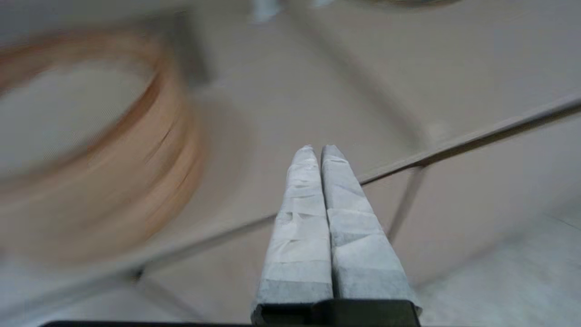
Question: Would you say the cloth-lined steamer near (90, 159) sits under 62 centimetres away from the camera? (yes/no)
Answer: Yes.

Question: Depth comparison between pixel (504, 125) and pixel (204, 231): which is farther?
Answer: pixel (504, 125)

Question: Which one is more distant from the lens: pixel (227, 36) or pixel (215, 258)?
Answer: pixel (227, 36)

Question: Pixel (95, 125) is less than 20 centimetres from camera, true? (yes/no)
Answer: No.

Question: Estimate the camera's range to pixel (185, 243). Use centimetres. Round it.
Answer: 34

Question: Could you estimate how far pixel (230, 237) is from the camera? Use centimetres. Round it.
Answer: 36

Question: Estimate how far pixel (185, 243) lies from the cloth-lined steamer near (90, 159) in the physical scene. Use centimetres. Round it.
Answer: 14

